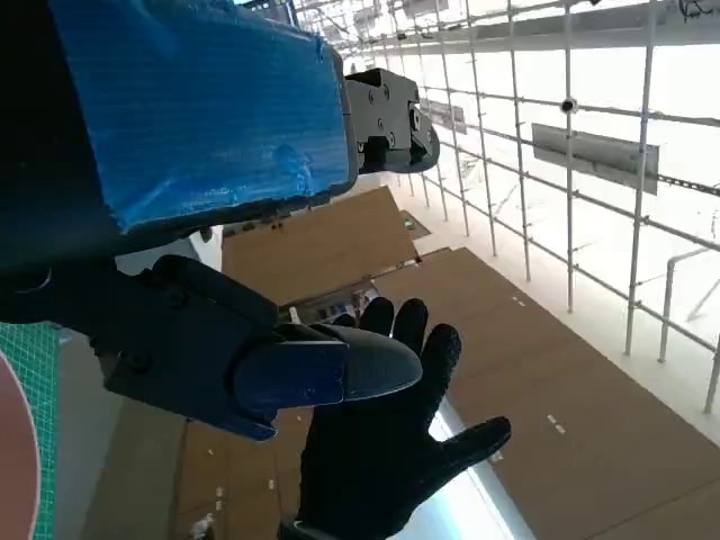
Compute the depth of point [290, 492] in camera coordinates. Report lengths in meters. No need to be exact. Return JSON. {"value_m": 1.67}
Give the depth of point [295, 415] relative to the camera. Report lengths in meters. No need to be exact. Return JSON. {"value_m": 1.88}
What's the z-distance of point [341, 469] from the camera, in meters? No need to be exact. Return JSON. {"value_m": 0.27}
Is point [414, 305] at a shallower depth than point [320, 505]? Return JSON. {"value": false}
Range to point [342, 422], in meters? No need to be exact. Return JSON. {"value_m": 0.28}
